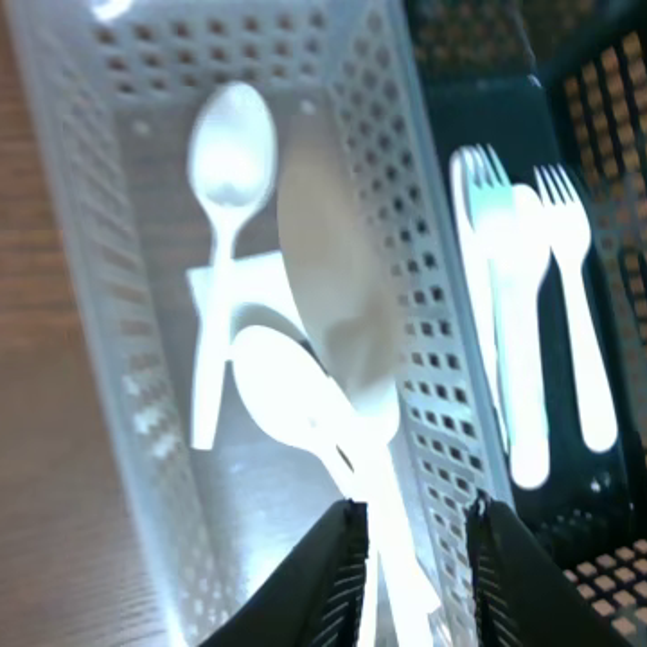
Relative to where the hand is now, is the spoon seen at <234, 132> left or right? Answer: From what I can see, left.
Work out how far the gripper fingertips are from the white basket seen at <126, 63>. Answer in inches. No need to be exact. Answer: The gap is 9 in.
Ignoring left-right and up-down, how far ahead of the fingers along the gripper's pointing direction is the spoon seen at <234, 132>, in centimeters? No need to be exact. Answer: I'd say 21 cm.
